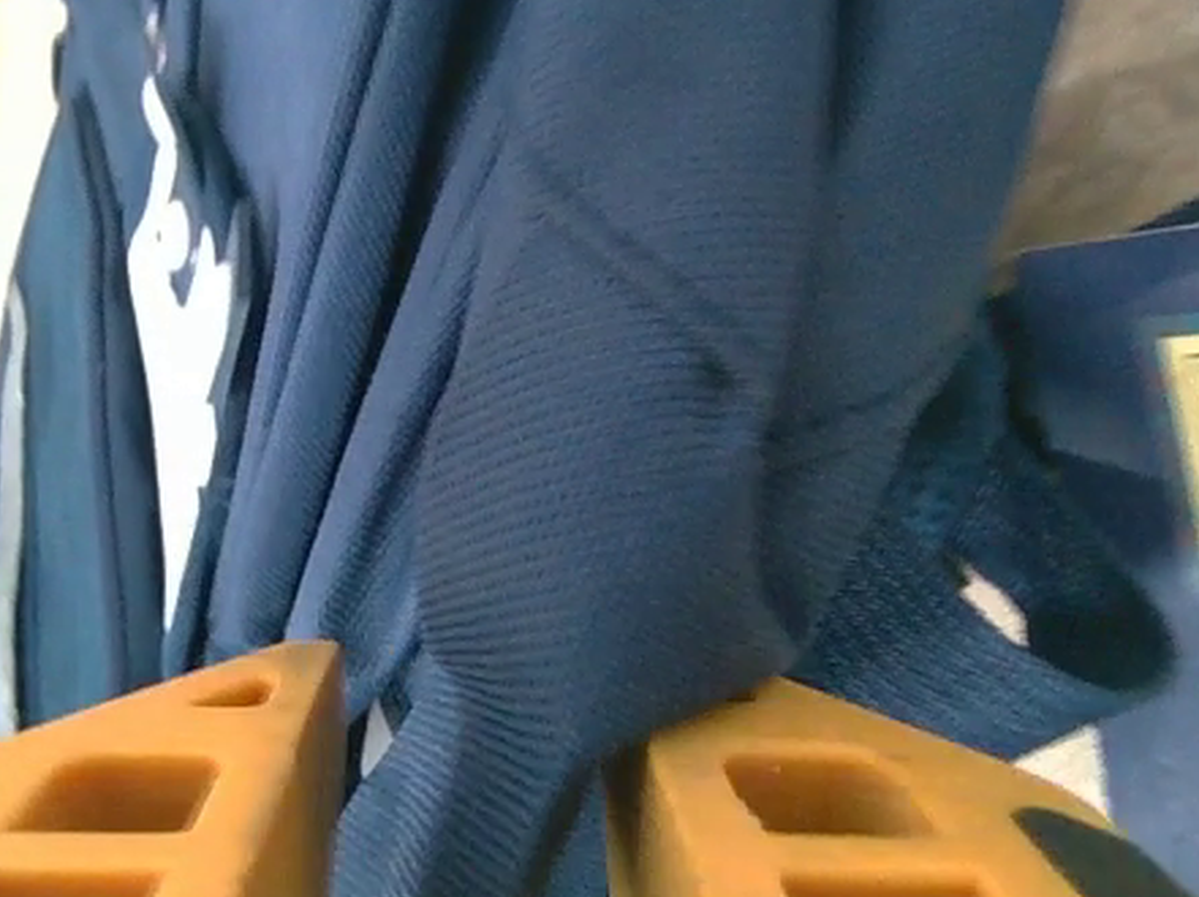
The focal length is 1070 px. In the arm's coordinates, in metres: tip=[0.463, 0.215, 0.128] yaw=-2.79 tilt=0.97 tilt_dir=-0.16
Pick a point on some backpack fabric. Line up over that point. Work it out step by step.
Backpack fabric: at (550, 61)
Where the gripper would land: (492, 707)
Gap right in the image ~ 0.012 m
Gap up in the image ~ 0.055 m
Image right, in the arm's axes = (cos(yaw), sin(yaw)) = (cos(-2.79), sin(-2.79)) = (-0.939, -0.344)
Image up, in the arm's axes = (-sin(yaw), cos(yaw)) = (0.344, -0.939)
Move = gap right * image right + gap up * image up = 0.012 * (-0.939, -0.344) + 0.055 * (0.344, -0.939) = (0.008, -0.056) m
Goal = tip + move = (0.463, 0.215) + (0.008, -0.056) = (0.471, 0.159) m
Distance to move = sqrt(0.008**2 + (-0.056)**2) = 0.057 m
Lined up before the move (within 0.02 m)? 0.057 >= 0.02, so no
